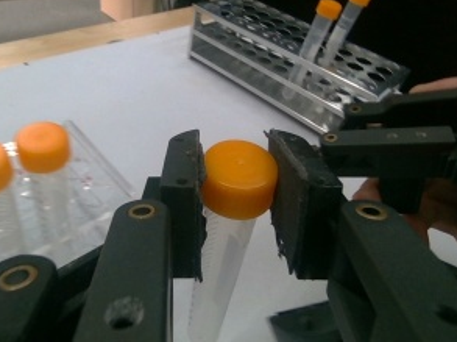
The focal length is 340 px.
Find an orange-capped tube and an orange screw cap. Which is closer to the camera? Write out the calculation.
Orange-capped tube: at (242, 167), depth ≈ 10.0 cm
Orange screw cap: at (42, 138), depth ≈ 13.6 cm
Compare the depths: 10.0 < 13.6
Closer to the camera: orange-capped tube
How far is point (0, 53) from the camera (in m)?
0.442
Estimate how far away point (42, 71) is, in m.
0.389
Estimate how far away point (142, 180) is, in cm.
29.2
